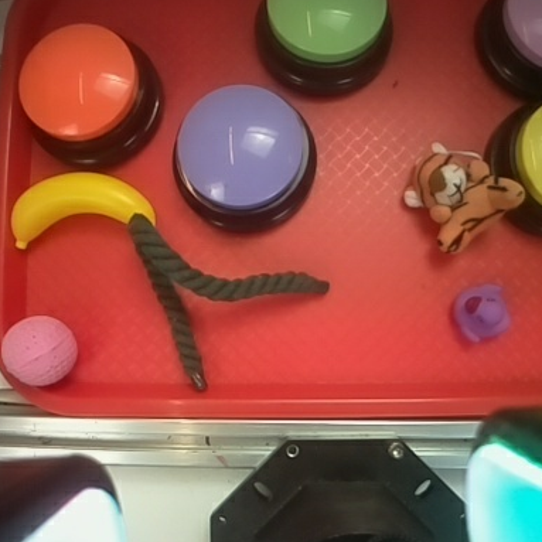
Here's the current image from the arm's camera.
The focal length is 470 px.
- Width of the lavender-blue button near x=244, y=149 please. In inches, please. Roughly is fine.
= 3
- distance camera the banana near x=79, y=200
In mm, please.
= 275
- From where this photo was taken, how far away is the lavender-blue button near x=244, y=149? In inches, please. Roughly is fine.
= 10
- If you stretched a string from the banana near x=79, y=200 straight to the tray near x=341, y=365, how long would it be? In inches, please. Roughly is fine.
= 7
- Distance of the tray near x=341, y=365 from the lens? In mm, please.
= 291
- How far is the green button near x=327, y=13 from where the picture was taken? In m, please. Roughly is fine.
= 0.27
